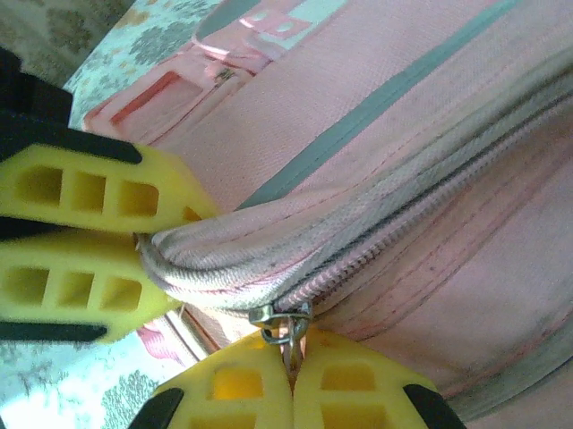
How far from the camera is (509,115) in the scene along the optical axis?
3.85 inches

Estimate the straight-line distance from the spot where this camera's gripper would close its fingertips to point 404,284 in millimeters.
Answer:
43

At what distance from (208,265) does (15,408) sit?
354 millimetres

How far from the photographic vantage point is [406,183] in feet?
0.29

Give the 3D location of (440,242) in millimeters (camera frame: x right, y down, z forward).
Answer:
(49, 9, 113)

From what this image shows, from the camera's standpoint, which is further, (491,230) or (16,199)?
(491,230)

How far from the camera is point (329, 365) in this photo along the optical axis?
0.07 m

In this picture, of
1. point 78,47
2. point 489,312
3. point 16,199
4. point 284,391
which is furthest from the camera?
point 78,47

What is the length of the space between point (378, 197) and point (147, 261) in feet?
0.21

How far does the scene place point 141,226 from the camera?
9.6 cm

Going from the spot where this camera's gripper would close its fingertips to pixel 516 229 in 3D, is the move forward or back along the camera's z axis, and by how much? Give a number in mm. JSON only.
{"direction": "forward", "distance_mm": 22}

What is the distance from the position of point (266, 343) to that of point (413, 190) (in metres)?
0.05

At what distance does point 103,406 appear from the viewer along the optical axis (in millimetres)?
275

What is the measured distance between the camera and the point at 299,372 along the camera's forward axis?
6.8 cm

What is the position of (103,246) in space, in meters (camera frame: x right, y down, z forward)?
(-0.054, 0.009, 0.101)

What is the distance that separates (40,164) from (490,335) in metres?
0.14

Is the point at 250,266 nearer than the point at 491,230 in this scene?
Yes

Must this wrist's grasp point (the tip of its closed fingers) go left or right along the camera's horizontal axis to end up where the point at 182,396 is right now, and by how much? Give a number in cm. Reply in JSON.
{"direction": "left", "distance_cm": 2.0}

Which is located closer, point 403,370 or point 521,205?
point 403,370

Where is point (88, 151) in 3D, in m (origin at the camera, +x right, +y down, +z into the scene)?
(-0.052, -0.016, 0.090)

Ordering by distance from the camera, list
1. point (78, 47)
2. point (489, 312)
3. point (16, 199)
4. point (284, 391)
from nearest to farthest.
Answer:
point (284, 391)
point (16, 199)
point (489, 312)
point (78, 47)

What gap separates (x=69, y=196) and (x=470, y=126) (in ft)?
0.35

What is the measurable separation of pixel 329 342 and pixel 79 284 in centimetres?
7.1

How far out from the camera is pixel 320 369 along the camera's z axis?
7.0 cm

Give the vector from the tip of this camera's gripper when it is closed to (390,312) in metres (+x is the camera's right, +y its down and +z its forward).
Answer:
(0.032, -0.004, 0.020)

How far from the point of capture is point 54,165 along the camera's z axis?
0.287ft

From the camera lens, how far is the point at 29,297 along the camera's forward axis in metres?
0.09
